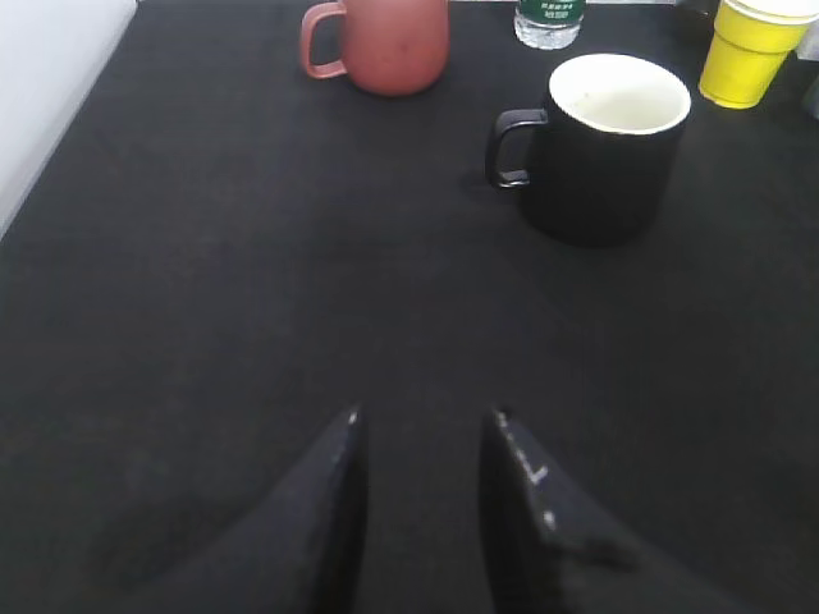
**7 centimetres of clearance, enough for the cup at column 586, row 191?**
Nope.

